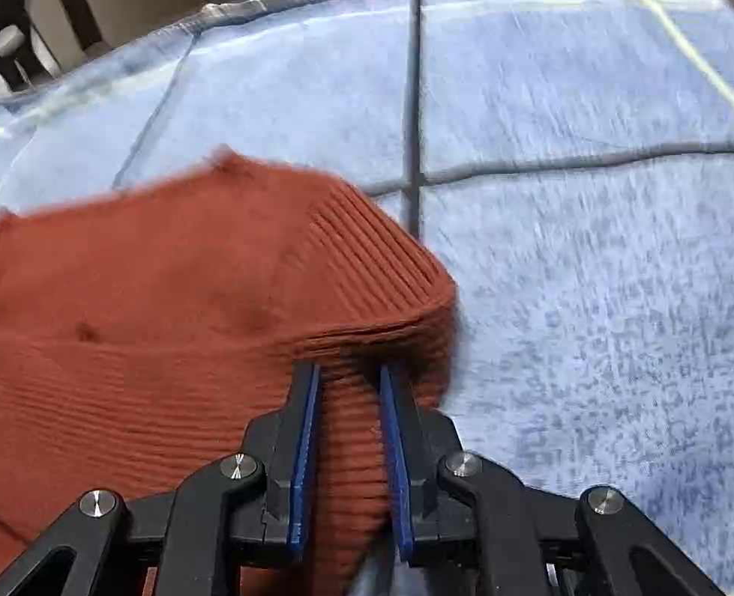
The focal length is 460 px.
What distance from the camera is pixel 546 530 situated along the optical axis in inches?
2.71

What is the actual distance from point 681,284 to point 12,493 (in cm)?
25.1

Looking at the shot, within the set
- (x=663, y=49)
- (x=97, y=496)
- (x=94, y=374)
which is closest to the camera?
(x=97, y=496)

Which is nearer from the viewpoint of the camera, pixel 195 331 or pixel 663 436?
pixel 663 436

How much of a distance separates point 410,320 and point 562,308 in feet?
0.159

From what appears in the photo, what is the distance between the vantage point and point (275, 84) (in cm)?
23.4

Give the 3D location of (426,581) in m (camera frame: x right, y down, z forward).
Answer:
(0.016, 0.073, 0.102)

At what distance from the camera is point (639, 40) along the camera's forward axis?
0.194 metres

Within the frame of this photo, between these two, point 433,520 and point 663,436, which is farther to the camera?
point 663,436

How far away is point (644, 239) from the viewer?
0.135m

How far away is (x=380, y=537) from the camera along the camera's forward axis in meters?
0.110

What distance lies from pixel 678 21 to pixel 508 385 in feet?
0.845

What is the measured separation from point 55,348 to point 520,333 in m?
0.179

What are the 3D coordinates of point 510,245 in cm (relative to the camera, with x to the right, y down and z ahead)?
(4.8, -1.7, 14.7)

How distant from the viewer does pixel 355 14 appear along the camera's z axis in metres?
0.257

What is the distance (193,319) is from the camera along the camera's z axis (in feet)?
0.516

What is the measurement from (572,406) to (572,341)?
0.020 meters

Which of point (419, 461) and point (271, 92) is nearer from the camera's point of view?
point (419, 461)

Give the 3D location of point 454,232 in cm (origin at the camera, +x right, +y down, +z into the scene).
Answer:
(3.0, -2.2, 15.6)

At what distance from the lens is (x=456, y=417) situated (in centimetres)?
12.3

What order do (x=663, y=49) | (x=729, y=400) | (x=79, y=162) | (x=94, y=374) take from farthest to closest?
(x=79, y=162), (x=663, y=49), (x=94, y=374), (x=729, y=400)

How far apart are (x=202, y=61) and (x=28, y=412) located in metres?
0.248

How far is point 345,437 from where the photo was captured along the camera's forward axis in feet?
0.387
